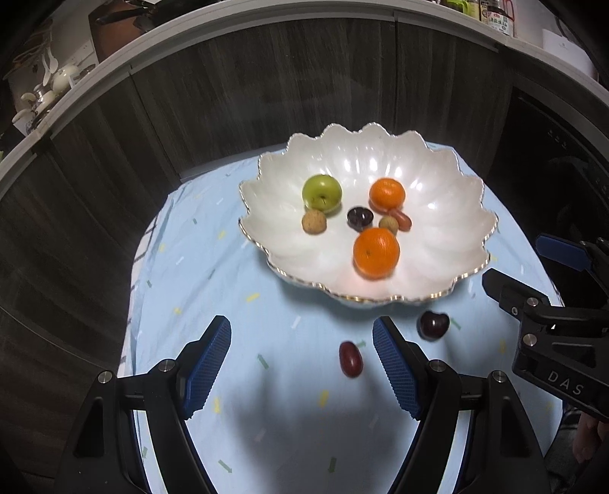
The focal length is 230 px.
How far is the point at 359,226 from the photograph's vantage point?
0.850 ft

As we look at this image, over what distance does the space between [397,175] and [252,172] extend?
239mm

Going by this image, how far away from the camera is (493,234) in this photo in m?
0.239

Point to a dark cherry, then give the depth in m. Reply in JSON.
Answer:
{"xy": [434, 324], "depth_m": 0.180}

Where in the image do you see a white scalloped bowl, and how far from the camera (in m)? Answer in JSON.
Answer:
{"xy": [437, 212], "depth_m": 0.264}

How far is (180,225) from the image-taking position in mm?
321

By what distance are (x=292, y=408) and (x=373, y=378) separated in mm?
76

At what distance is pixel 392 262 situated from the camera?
209 mm

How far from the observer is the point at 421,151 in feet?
0.916

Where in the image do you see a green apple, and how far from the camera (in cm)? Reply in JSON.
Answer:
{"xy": [321, 193], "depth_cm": 26.2}

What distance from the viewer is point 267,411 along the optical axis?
0.565 ft

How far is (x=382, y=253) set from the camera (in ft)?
0.671

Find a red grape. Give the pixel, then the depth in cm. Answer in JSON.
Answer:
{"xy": [350, 358], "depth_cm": 18.1}

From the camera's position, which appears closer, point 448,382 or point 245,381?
point 448,382

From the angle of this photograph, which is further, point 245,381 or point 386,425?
point 245,381

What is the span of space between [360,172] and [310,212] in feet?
0.394

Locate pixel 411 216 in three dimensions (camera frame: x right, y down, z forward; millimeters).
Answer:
(140, -54, 273)

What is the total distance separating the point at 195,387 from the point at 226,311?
0.171m

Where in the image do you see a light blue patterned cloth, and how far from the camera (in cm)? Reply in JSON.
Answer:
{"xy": [213, 266], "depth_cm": 26.9}

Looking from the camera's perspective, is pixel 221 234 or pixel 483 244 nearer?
pixel 483 244

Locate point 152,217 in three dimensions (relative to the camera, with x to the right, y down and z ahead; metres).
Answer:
(-0.476, -0.132, 0.630)

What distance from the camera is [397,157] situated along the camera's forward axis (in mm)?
302

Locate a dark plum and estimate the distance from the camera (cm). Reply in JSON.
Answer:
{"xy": [359, 217], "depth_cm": 25.5}
